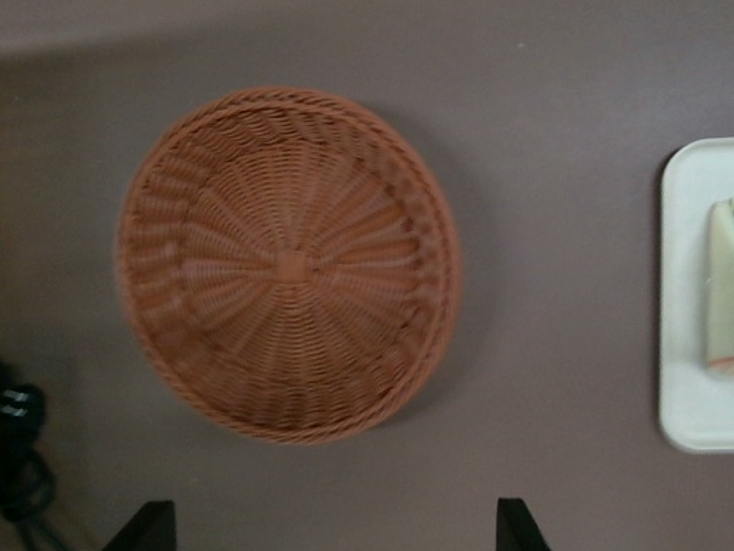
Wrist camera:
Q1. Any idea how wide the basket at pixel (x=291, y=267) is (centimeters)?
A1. ~28.7 centimeters.

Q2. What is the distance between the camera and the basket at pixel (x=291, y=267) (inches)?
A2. ~19.4 inches.

